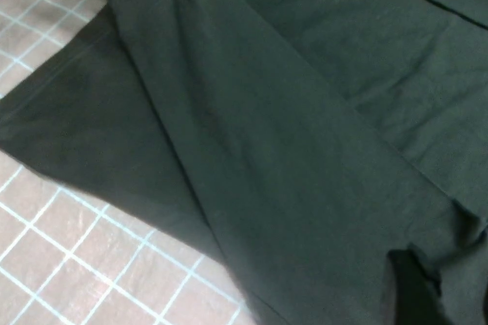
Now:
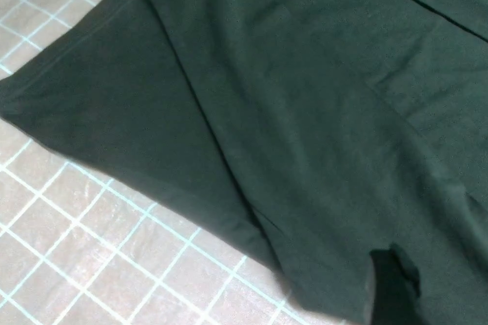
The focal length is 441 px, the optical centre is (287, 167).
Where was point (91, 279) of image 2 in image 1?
[86, 318]
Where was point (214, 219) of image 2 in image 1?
[218, 244]
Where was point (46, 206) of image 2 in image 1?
[38, 238]
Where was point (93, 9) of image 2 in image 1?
[86, 25]
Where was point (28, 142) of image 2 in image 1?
[19, 169]
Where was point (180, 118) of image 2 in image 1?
[178, 136]
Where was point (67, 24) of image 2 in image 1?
[59, 42]
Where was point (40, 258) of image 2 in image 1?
[31, 296]
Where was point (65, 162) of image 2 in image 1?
[58, 189]
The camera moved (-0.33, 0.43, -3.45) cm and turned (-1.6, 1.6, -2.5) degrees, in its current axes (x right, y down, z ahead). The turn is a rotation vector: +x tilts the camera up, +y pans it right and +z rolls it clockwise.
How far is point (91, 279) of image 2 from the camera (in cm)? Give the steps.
In image 1: (86, 318)
Lens distortion: small
Without the rotation = (86, 318) rotated by (1.6, -1.6, 2.5) degrees = (67, 297)
Disparity in x = 67 − 91 = -24 px
Pixels from centre = 67 − 287 = -220 px
Depth = (focal length × move right − pixels from centre × move ahead) / disparity = (441 × (-0.33) − (-220) × (-3.45)) / (-24) = (-145.53 − 759) / (-24) = -904.53 / (-24) = 37.7 cm
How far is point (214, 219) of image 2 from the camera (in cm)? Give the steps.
In image 1: (218, 244)
Lens distortion: small
Without the rotation = (218, 244) rotated by (1.6, -1.6, 2.5) degrees = (203, 228)
Disparity in x = 203 − 214 = -11 px
Pixels from centre = 203 − 287 = -84 px
Depth = (focal length × move right − pixels from centre × move ahead) / disparity = (441 × (-0.33) − (-84) × (-3.45)) / (-11) = (-145.53 − 289.8) / (-11) = -435.33 / (-11) = 39.6 cm
